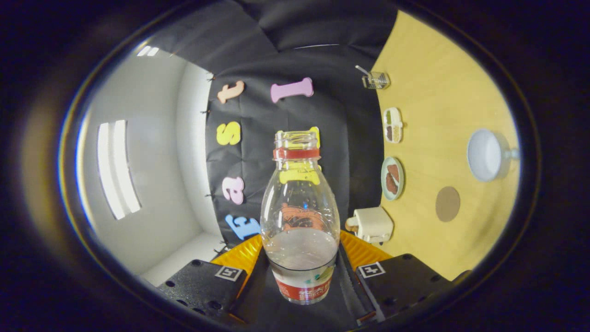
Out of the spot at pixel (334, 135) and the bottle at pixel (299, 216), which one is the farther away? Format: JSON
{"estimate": "spot at pixel (334, 135)"}
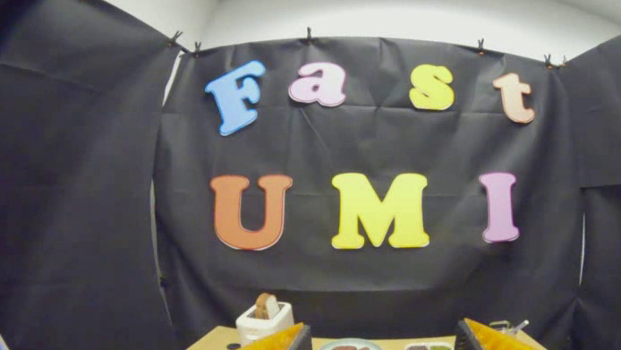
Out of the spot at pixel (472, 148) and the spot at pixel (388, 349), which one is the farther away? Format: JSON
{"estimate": "spot at pixel (472, 148)"}
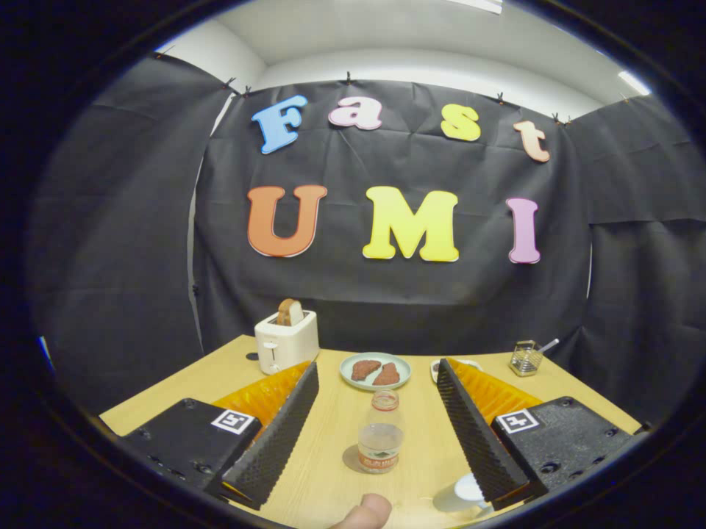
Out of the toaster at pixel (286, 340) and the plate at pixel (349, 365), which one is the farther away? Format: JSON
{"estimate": "plate"}
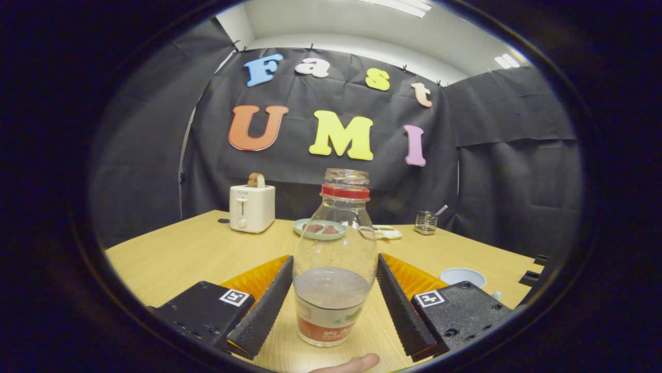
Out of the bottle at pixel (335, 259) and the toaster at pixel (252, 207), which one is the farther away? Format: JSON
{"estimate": "toaster"}
